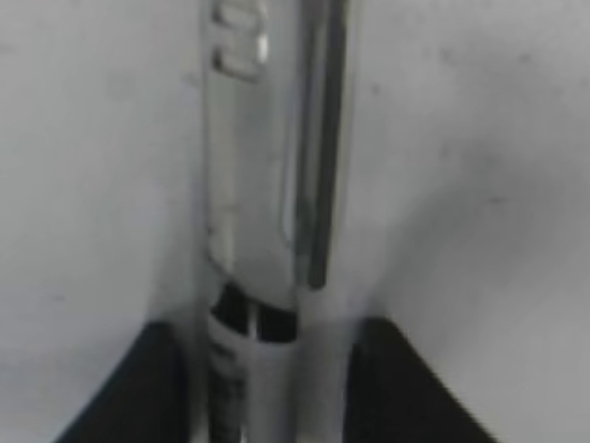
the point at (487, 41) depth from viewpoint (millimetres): 101
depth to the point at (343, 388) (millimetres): 123
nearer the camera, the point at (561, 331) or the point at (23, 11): point at (23, 11)
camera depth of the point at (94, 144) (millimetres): 105
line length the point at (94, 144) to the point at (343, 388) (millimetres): 47
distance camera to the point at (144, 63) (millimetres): 101
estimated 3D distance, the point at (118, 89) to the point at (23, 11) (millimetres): 13
